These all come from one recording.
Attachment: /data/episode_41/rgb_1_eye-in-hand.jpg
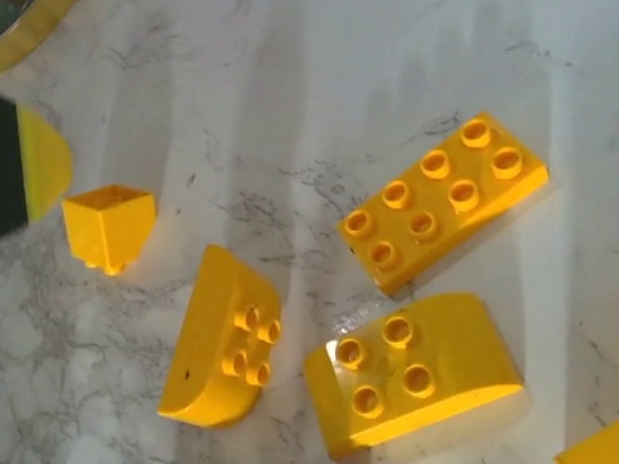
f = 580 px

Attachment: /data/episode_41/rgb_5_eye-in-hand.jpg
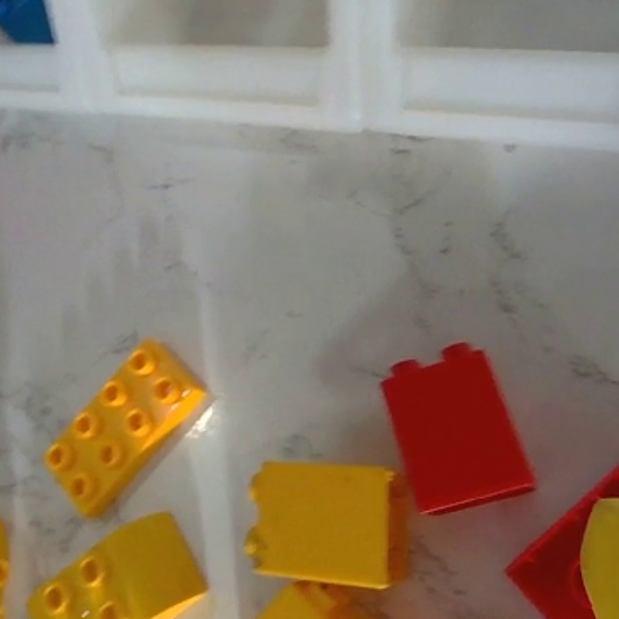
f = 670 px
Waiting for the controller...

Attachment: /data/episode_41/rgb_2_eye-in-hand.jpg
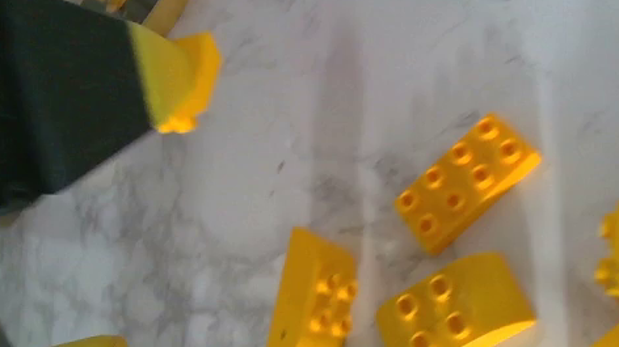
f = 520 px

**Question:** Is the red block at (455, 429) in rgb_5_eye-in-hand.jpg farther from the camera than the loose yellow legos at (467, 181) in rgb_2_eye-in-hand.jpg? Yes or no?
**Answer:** no

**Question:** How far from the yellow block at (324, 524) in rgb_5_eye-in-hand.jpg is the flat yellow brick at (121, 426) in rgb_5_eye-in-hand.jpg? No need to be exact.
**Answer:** 9 centimeters

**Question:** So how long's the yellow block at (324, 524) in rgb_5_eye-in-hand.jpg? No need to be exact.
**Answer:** 5 centimeters

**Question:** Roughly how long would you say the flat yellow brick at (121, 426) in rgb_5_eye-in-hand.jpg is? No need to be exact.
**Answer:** 7 centimeters

